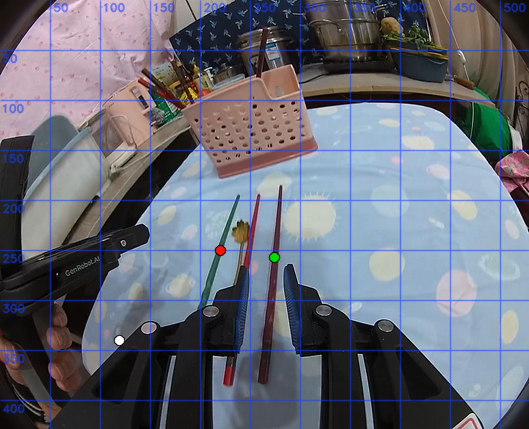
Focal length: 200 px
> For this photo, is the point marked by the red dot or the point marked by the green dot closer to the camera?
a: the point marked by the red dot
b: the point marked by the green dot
b
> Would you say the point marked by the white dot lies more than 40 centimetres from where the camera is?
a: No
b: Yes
a
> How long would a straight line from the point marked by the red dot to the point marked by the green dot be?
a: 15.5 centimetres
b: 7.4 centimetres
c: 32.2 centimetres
b
